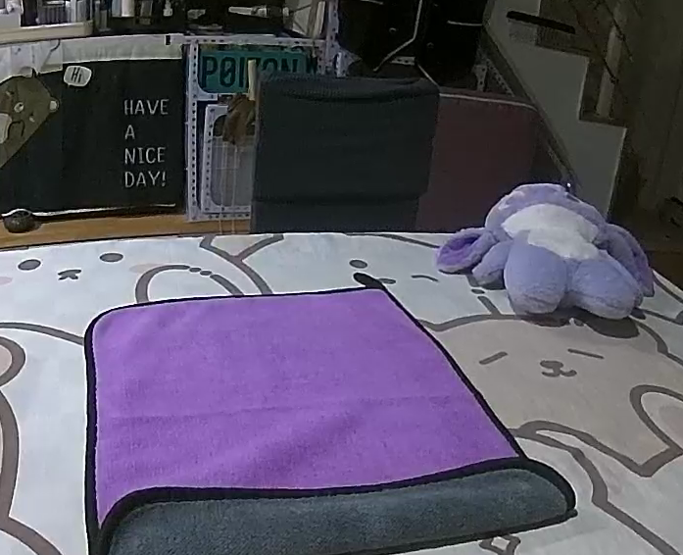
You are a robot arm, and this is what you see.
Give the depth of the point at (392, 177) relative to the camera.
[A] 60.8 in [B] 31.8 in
A
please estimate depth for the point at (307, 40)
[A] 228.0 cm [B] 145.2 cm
A
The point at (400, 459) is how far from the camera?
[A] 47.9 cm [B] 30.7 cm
A
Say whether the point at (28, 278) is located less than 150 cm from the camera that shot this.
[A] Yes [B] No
A
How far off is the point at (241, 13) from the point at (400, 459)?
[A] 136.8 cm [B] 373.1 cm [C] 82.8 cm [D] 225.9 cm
D
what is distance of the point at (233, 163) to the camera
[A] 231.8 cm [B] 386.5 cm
A
